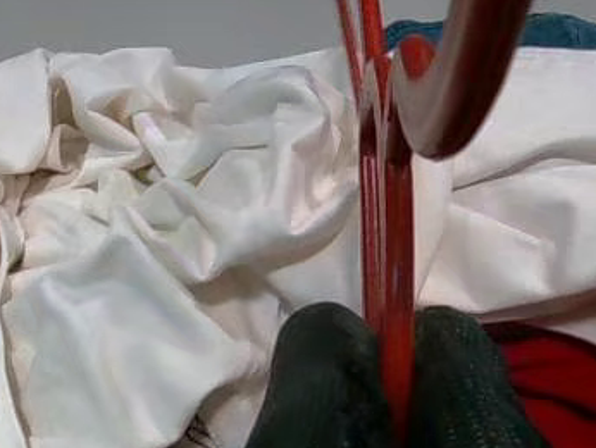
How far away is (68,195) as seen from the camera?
30.3 centimetres

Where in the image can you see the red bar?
(369, 135)

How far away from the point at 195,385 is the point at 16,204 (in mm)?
158

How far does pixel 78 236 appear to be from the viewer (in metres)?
0.27

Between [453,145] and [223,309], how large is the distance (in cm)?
14.6

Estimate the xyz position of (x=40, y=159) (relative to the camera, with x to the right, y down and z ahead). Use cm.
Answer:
(-11.6, -2.8, 31.9)

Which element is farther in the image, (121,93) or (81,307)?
(121,93)

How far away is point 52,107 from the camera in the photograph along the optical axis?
0.34 meters

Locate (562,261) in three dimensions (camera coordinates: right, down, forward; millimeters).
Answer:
(80, 11, 203)

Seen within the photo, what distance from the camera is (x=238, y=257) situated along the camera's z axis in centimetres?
19.4

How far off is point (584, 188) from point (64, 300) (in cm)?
16.4

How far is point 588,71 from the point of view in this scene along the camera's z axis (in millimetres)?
258

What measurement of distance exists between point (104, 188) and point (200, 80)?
6.5 centimetres

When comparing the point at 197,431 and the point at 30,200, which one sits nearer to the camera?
the point at 197,431

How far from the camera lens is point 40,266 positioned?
0.26 meters

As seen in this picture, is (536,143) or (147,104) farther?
(147,104)

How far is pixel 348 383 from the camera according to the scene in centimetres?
7.1

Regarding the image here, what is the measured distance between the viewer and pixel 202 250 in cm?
20.0
